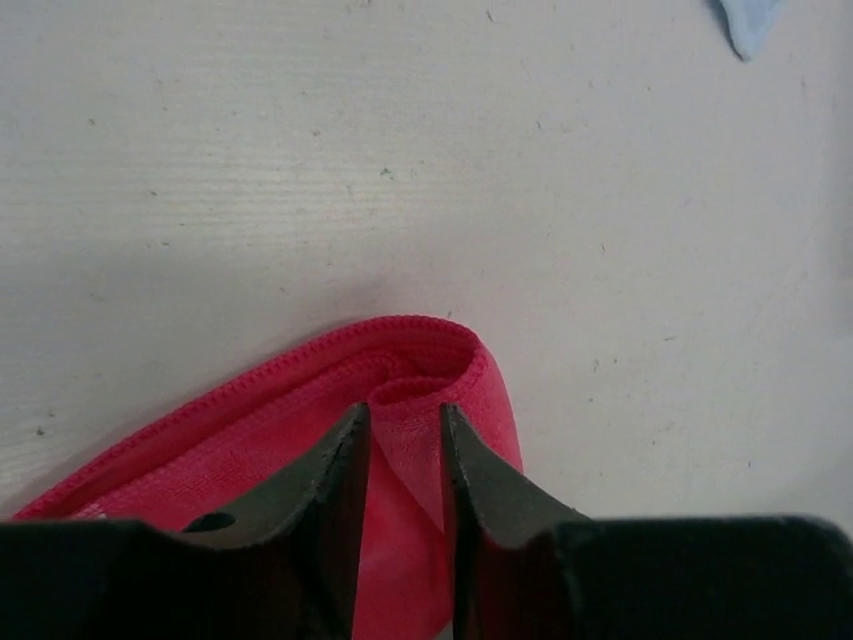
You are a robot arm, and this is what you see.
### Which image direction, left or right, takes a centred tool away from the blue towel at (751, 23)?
left

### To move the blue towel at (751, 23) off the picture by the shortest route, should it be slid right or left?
right

